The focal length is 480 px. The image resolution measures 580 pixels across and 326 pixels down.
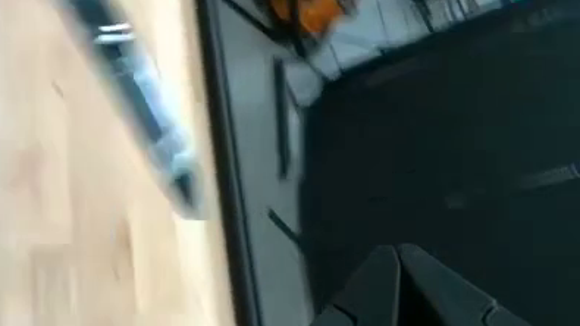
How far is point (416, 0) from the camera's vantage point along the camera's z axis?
4.24 metres

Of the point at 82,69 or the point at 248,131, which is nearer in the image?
the point at 82,69

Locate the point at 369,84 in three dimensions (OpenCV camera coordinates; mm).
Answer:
(446, -435, 2629)

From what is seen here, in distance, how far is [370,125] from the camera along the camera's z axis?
2.48 meters

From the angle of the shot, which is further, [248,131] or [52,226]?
[248,131]

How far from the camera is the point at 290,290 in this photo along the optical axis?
2168 millimetres

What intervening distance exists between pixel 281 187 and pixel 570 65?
1481 millimetres

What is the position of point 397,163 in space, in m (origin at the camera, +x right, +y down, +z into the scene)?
(0.526, 0.004, 2.278)

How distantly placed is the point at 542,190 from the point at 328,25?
5.128 feet

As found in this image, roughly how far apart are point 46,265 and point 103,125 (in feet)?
0.38

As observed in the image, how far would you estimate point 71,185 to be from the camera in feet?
1.12

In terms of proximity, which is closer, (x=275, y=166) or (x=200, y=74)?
(x=200, y=74)

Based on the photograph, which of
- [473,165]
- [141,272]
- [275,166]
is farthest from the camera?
[275,166]

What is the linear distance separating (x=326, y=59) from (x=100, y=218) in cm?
329.1

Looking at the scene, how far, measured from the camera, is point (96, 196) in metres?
0.36

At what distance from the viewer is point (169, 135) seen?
1.457 ft

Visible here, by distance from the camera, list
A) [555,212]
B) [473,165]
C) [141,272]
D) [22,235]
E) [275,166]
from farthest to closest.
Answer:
[275,166] > [473,165] > [555,212] > [141,272] > [22,235]

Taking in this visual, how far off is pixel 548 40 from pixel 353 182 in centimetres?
118.0

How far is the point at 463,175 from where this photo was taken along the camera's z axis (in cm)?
206.3

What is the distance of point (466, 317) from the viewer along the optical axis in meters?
0.07

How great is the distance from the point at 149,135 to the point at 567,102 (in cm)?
206.3

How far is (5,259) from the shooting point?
0.29 meters

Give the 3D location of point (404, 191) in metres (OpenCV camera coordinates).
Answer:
(0.540, 0.135, 2.184)
